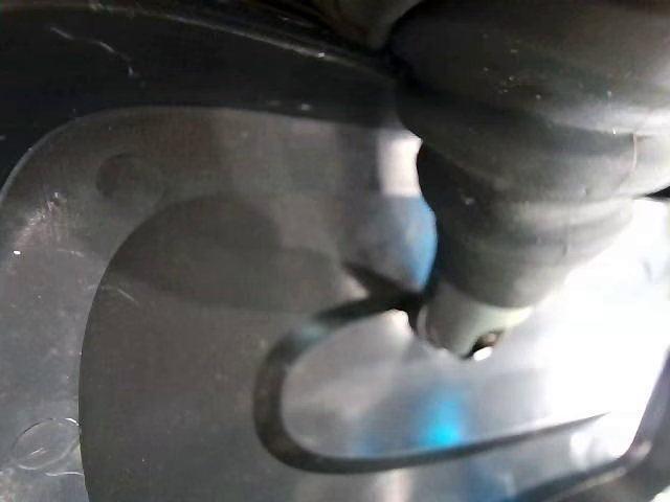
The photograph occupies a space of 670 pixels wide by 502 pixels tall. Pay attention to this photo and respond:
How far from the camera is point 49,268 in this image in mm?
61

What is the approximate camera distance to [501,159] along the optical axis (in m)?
0.061

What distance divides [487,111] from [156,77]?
0.063 metres

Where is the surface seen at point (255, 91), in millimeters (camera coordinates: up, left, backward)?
(37, 19, -69)

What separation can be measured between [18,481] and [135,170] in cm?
7.0

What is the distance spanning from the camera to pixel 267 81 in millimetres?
68

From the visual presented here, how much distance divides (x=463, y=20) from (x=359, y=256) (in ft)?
0.210

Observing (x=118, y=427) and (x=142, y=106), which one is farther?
(x=118, y=427)

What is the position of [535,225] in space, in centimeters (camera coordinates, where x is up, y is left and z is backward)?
(0.7, -4.0, -6.6)

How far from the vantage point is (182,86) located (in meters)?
0.063

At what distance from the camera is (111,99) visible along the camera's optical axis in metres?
0.062

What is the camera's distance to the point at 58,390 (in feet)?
0.232

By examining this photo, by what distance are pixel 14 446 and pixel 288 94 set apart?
93mm

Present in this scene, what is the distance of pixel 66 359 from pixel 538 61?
10.8 cm

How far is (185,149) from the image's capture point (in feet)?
0.224

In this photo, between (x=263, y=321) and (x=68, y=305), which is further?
(x=263, y=321)

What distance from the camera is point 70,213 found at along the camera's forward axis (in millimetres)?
61

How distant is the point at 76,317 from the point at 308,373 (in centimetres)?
6.9

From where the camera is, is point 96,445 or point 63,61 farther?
point 96,445

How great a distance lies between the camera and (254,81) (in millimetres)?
66

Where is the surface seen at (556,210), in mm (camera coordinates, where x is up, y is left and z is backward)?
(10, -41, -62)
